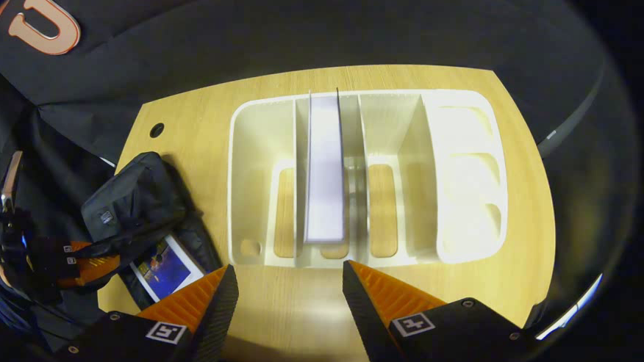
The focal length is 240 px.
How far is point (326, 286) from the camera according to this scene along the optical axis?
0.351 metres

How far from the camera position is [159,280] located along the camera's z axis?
13.10 inches

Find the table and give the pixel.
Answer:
(470, 282)

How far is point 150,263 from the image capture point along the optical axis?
13.57 inches

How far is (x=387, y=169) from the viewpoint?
41.5cm

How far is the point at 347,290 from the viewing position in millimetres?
135

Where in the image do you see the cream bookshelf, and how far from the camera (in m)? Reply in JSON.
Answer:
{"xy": [463, 179], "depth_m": 0.242}

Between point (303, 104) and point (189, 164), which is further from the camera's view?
point (189, 164)

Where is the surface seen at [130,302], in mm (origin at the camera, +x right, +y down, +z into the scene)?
(-426, 341, 344)

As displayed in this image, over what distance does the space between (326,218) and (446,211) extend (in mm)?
150

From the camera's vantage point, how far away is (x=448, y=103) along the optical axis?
25.8cm

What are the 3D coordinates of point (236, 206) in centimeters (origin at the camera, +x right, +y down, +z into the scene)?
(-11.1, 3.9, 29.2)

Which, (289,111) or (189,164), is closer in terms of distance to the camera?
(289,111)

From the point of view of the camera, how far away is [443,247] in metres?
0.225

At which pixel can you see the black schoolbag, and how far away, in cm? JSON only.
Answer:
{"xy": [132, 201], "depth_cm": 35.1}

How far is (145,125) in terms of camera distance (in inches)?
21.57

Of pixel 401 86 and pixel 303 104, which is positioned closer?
pixel 303 104

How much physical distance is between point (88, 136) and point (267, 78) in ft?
2.564

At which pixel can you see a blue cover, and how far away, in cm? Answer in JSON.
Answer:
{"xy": [163, 269], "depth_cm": 34.0}

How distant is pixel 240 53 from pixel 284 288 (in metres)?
0.543

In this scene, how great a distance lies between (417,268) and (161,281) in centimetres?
45.8
